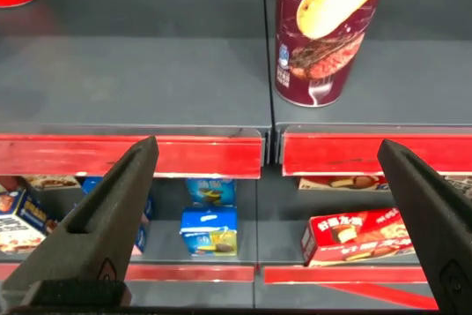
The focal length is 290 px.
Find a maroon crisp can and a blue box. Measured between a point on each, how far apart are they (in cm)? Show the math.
Maroon crisp can: at (322, 23), depth ≈ 20.9 cm
Blue box: at (209, 222), depth ≈ 49.8 cm
Offset in the image plane ≈ 24.6 cm
Depth offset = 49.8 − 20.9 = 28.9 cm
Straight-line distance = √(offset in the image plane² + depth offset²) = √(24.6² + 28.9²) = 38.0 cm
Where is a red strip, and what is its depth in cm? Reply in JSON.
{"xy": [396, 296], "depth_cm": 84.0}
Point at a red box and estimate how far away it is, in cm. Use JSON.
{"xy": [345, 238], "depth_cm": 50.0}
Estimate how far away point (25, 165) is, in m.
0.26
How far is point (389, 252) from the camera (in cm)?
56.0
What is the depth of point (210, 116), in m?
0.26
